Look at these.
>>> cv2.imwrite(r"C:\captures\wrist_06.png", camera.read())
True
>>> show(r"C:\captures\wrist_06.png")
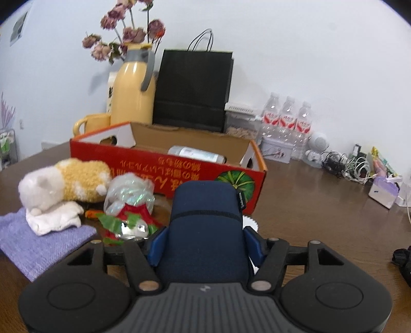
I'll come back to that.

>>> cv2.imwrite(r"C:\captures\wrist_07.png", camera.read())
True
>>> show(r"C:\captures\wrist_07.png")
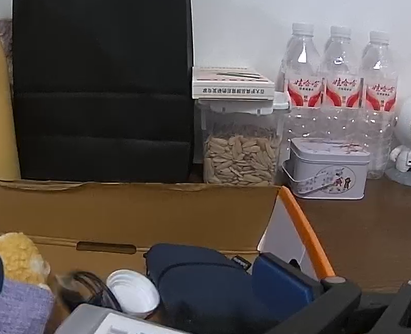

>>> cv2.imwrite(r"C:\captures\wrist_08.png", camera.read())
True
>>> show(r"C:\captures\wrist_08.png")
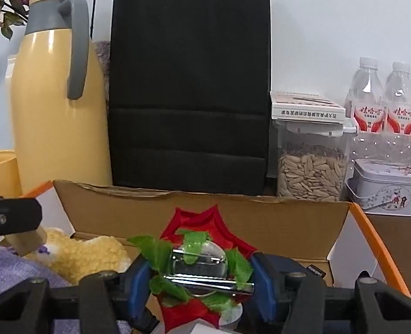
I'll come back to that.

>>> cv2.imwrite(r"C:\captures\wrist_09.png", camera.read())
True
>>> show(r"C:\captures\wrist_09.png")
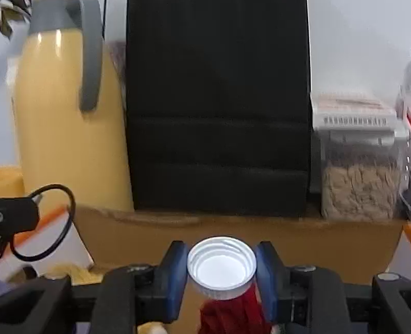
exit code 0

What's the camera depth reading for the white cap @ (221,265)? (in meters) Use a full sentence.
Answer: The distance between the camera and the white cap @ (221,265) comes out to 0.136 metres.
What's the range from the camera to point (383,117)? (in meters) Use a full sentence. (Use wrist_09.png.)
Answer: The distance between the camera and point (383,117) comes out to 0.390 metres.
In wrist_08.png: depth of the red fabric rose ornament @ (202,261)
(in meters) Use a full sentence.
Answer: Along the camera's viewing axis, the red fabric rose ornament @ (202,261) is 0.133 metres out.
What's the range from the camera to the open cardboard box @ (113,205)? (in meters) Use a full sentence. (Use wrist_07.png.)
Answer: Along the camera's viewing axis, the open cardboard box @ (113,205) is 0.341 metres out.
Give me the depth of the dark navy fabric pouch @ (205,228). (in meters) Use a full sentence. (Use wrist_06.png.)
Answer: In camera coordinates, the dark navy fabric pouch @ (205,228) has a depth of 0.130 metres.
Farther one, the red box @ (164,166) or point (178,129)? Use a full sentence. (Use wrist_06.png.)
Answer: Of the red box @ (164,166) and point (178,129), the one farther from the camera is point (178,129).
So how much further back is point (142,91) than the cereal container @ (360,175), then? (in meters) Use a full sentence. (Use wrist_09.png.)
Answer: Relative to the camera, point (142,91) is deeper than the cereal container @ (360,175) by 0.084 metres.
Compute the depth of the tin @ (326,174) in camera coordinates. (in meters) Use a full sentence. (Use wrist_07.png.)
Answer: The tin @ (326,174) has a depth from the camera of 0.484 metres.
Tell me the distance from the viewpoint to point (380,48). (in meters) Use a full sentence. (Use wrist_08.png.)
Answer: As far as I can tell, point (380,48) is 0.482 metres from the camera.
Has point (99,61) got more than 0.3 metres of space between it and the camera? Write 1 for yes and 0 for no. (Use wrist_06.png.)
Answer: 1
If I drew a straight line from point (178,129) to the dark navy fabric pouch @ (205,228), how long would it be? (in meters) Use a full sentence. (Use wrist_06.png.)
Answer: From point (178,129) to the dark navy fabric pouch @ (205,228) it is 0.375 metres.
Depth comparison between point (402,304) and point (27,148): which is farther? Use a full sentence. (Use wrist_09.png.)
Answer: Of point (402,304) and point (27,148), the one sitting further away is point (27,148).
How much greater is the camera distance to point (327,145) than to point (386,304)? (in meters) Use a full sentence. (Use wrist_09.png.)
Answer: Subtracting the depth of point (386,304) from that of point (327,145) gives 0.371 metres.
